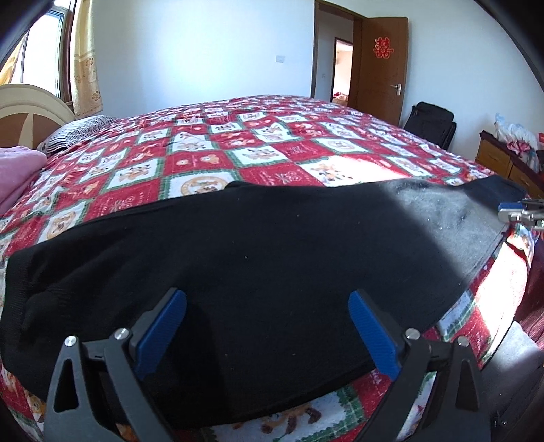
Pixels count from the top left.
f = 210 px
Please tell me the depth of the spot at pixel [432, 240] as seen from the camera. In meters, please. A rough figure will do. 0.15 meters.
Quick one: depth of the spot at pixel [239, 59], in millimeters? 1688 millimeters.
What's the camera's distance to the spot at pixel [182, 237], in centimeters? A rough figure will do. 14 centimeters.
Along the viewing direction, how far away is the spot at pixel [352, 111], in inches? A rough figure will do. 34 inches.
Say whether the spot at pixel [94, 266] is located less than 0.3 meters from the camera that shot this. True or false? True.
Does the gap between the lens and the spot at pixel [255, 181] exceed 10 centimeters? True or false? True.
